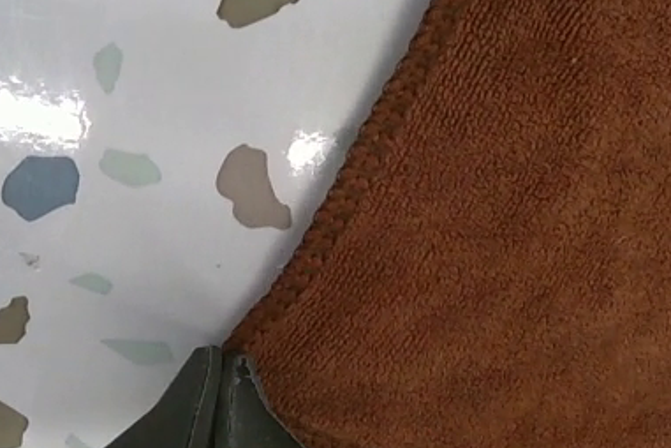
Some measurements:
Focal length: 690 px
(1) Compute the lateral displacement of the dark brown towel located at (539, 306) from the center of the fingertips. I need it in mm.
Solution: That's 68 millimeters to the right.
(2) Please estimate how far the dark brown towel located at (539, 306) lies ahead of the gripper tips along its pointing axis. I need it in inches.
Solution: The dark brown towel located at (539, 306) is 0.3 inches ahead.
